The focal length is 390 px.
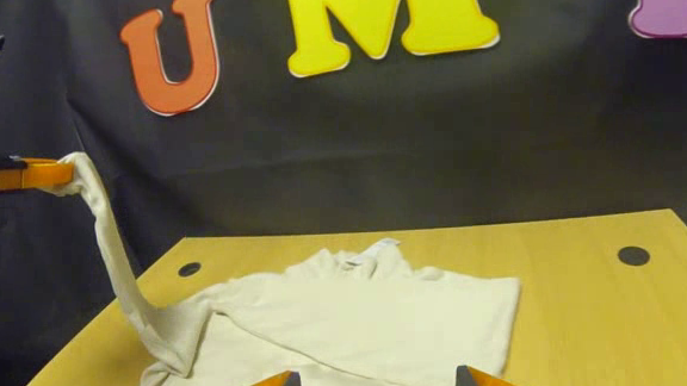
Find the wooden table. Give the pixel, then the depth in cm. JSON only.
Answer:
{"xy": [641, 354], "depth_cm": 29.1}

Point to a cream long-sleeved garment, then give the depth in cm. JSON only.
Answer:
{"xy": [353, 363], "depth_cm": 41.2}

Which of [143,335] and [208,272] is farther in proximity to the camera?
[208,272]

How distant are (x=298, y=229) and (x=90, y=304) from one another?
0.754 m

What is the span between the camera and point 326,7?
1.841 ft

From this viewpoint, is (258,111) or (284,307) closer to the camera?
(284,307)

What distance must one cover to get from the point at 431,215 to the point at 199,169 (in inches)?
20.19

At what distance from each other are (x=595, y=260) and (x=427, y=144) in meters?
0.351

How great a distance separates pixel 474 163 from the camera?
0.620 m

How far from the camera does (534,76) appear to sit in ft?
1.675

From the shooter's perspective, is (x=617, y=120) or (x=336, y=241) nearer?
(x=617, y=120)

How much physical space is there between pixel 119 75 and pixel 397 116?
0.664 m

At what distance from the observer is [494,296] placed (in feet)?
1.529

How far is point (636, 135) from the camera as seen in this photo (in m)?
0.493

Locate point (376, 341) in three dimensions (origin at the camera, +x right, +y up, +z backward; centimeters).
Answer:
(3.8, -21.0, -44.4)

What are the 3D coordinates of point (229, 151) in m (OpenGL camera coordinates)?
(-0.237, 0.097, -0.766)

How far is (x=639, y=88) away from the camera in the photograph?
0.454 meters

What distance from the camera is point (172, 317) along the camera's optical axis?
22.09 inches

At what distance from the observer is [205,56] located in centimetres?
67.4
